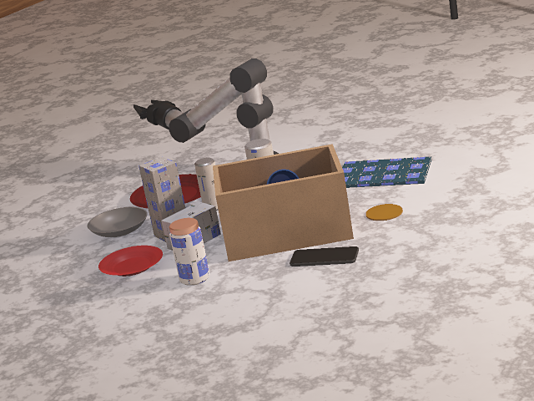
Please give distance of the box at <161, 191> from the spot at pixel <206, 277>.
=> 0.30 m
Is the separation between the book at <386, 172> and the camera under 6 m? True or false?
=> true
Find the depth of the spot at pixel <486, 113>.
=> 3.35 m
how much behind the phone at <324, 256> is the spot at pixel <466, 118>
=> 0.71 m
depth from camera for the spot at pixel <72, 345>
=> 2.45 m
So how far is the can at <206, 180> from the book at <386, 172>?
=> 0.48 m
